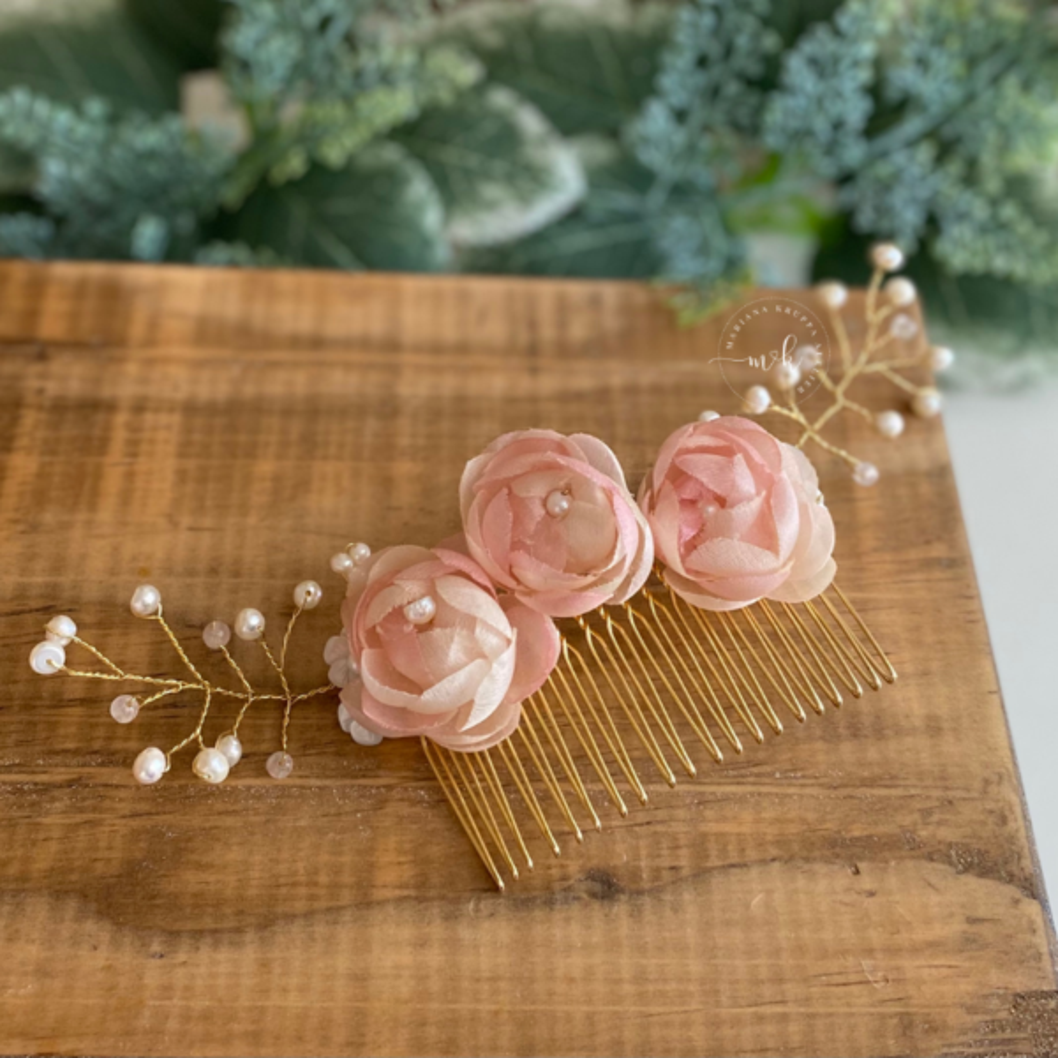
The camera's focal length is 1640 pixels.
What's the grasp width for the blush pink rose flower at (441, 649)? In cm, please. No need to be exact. 4 cm.
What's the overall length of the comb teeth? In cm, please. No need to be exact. 8 cm.
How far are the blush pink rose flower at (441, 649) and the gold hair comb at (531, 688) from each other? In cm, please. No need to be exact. 2 cm.
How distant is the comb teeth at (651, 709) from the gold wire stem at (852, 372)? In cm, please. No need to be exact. 9 cm.
